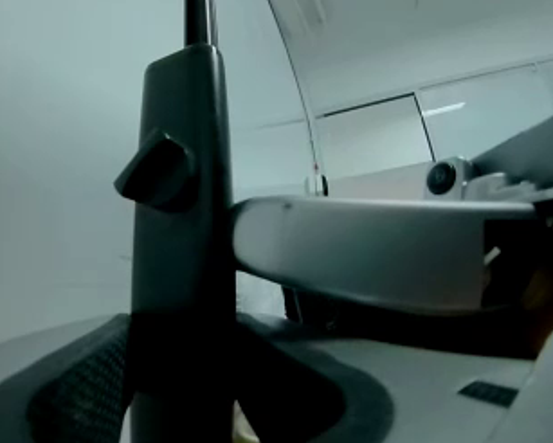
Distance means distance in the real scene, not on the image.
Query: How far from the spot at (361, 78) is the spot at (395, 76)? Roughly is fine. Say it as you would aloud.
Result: One foot
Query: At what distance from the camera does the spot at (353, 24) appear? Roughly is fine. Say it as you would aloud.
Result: Seven feet
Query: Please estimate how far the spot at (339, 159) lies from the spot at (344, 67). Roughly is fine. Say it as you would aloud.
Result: Three feet
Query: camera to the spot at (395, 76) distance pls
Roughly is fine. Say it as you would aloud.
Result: Seven feet
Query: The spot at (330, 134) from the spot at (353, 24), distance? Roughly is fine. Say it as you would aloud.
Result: Four feet
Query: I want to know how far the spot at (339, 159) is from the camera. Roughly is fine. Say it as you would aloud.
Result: Eight feet
